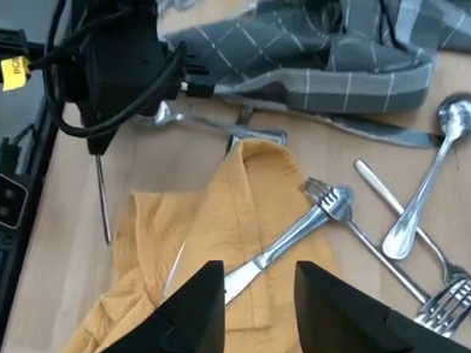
Moving a pointer rightward across the image, is the fork seen at (455,275) reached after the shiny silver metal spoon seen at (166,119)?
[A] yes [B] no
Answer: A
Which appears later when sweeping across the photo from right to left, the fork seen at (455,275) or the shiny silver metal spoon seen at (166,119)?
[A] the fork [B] the shiny silver metal spoon
Answer: B
